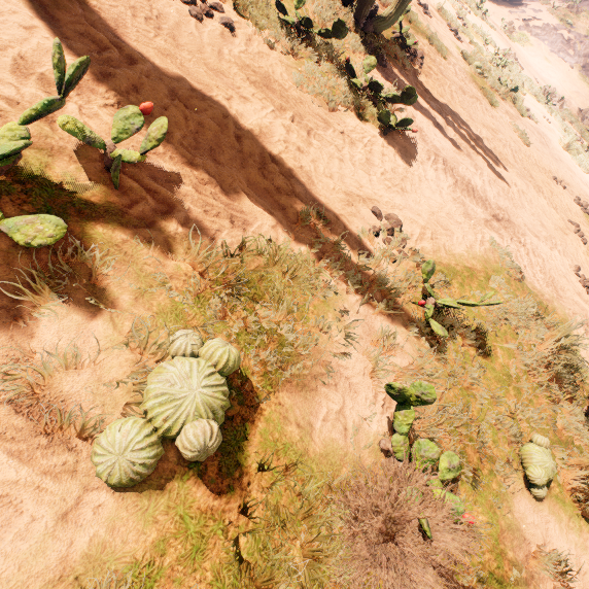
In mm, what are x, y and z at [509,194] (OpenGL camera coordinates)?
(3891, 1817, -5943)

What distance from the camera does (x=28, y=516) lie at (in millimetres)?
1106

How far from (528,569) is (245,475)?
7.40 ft

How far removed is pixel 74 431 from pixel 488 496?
2.66 m

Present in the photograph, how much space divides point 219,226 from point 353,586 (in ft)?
6.92

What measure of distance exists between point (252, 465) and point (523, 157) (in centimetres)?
944

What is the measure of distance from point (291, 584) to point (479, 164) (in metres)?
6.67

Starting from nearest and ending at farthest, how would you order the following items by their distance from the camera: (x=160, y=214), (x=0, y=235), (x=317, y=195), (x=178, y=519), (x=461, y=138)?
(x=178, y=519) < (x=0, y=235) < (x=160, y=214) < (x=317, y=195) < (x=461, y=138)

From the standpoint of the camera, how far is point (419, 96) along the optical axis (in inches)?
236

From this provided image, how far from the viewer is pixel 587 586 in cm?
247

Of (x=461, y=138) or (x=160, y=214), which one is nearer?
(x=160, y=214)

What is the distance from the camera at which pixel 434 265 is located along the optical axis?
9.30 feet

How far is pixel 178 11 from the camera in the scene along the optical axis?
323 centimetres

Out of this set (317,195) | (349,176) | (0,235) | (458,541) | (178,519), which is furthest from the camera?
(349,176)

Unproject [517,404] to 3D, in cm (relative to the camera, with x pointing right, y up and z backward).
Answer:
(212, -104, -310)

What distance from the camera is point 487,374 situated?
307 cm

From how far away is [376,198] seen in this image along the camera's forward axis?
3524mm

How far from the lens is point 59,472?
1.20 meters

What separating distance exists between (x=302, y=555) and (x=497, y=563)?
1.54 meters

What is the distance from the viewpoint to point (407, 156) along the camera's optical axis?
14.7 ft

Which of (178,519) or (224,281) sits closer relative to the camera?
(178,519)

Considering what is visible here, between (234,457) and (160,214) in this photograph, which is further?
(160,214)

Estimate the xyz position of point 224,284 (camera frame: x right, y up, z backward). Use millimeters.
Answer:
(-393, 55, -1871)
